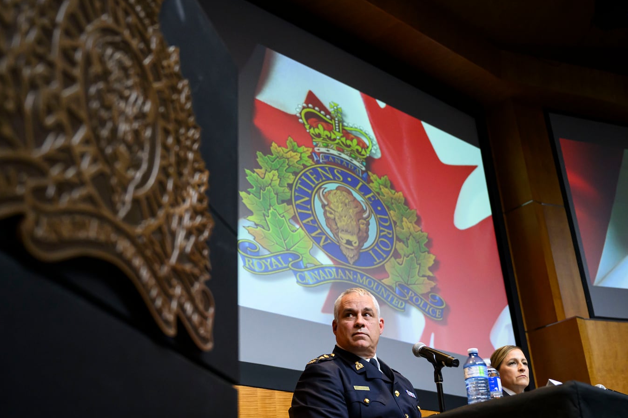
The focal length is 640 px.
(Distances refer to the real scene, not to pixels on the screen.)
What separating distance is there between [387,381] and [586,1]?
12.7ft

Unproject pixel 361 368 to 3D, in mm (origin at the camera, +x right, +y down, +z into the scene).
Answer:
(155, 516, 2069)

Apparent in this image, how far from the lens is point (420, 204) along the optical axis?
156 inches

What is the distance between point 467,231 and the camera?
421 cm

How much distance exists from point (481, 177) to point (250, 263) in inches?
91.9

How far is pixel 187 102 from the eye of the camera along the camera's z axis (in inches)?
33.3

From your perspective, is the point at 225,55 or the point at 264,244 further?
the point at 264,244

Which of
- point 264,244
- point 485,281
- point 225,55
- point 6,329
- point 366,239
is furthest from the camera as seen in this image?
point 485,281

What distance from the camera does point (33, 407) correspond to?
0.50 metres

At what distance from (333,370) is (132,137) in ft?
4.65

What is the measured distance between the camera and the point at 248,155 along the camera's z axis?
10.2 feet

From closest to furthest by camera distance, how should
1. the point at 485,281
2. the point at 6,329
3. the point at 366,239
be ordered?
the point at 6,329 → the point at 366,239 → the point at 485,281

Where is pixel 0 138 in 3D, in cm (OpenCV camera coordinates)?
(-24, -5, 50)

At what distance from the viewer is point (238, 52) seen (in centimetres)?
334

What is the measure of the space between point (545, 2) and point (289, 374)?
3539 millimetres

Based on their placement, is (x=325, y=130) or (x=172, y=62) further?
(x=325, y=130)

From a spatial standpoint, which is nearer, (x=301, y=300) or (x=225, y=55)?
(x=225, y=55)

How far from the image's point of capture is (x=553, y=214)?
449 cm

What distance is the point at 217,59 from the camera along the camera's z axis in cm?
107

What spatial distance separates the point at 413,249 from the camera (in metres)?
3.73

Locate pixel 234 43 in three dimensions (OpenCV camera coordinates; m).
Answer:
(-0.41, -0.86, 3.36)

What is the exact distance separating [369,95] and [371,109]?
0.11 meters

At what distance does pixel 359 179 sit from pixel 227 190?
2.68m
